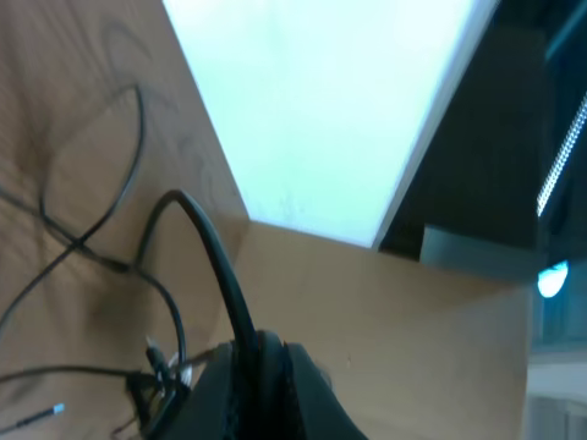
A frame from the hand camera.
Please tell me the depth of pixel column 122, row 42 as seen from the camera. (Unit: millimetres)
~423mm.
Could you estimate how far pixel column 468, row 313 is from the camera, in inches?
~41.3in.
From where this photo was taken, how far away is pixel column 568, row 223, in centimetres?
~231.9cm.
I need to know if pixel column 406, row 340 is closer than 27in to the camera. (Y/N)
N.
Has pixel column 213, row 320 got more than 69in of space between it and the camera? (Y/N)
N.
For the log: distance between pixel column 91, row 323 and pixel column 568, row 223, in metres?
~2.550m.
